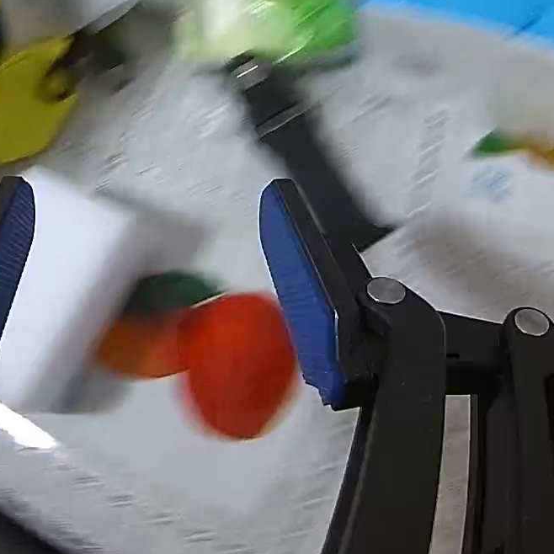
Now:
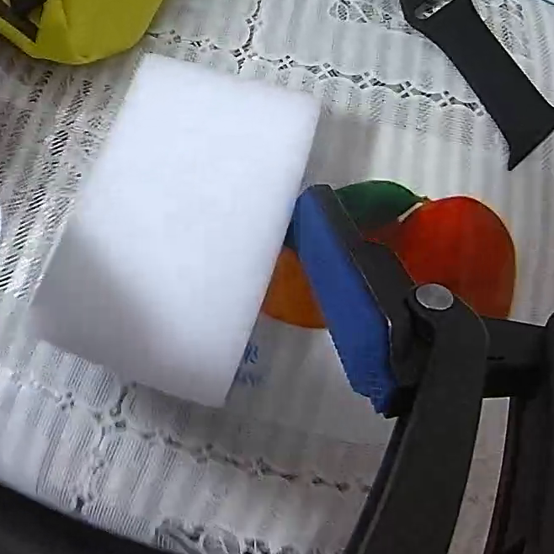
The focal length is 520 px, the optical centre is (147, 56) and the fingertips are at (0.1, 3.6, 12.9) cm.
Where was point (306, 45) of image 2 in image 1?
[165, 157]
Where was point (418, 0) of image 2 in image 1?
[262, 119]
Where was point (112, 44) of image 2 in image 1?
[20, 151]
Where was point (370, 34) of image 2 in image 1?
[219, 148]
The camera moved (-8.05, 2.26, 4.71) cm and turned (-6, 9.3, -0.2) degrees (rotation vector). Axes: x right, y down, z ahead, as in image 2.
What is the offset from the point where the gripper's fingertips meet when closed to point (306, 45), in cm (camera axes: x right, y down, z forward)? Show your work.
Same point in image 1: (165, 157)
Lens distortion: small
With the camera's turn undone = (165, 157) rotated by (6, -9.3, 0.2) degrees = (80, 102)
Shift in x = 80 − 306 = -226 px
Pixels from centre = 80 − 147 = -67 px
Depth = (focal length × move right − pixels from centre × move ahead) ÷ shift = (520 × (-8.05) − (-67) × 4.71) ÷ (-226) = (-4186 − (-315.57)) ÷ (-226) = -3870.43 ÷ (-226) = 17.1 cm
Right of the camera ≈ 5.4 cm
Down from the camera ≈ -0.4 cm
From the fingertips = (right, down, depth) − fingertips = (5.4, -0.4, 17.1) − (0.1, 3.6, 12.9) = (5.3, -4.0, 4.2) cm
Between the fingers? no
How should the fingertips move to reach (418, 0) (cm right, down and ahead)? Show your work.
Same point in image 1: (262, 119)
Lens distortion: too large to triangulate
Depth ≈ 16.1 cm
Right of the camera ≈ 9.3 cm
Down from the camera ≈ -1.9 cm
From the fingertips = (right, down, depth) − fingertips = (9.3, -1.9, 16.1) − (0.1, 3.6, 12.9) = (9.2, -5.5, 3.2) cm
Between the fingers? no
